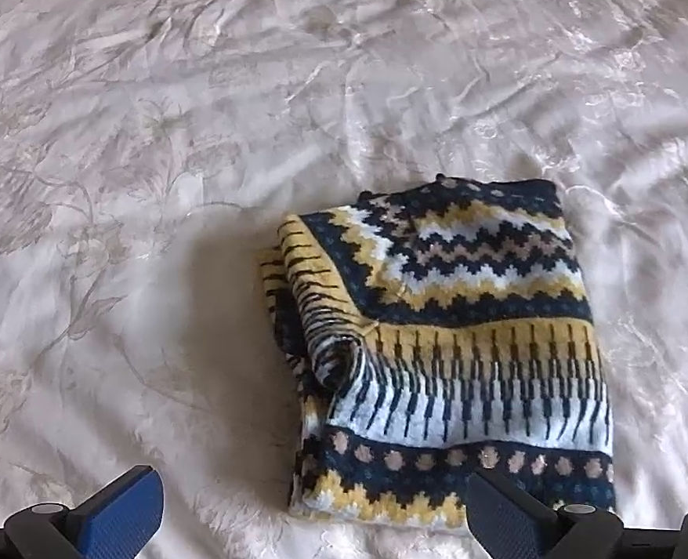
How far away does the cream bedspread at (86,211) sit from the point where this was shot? Close to 446 mm.
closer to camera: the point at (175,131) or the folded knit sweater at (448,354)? It looks like the folded knit sweater at (448,354) is nearer.
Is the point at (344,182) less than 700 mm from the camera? yes
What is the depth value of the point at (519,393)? 323 mm from the camera.
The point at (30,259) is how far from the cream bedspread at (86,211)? About 62 mm apart.
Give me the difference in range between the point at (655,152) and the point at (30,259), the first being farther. 116 mm farther.
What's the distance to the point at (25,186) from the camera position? Somewhere near 462 mm.
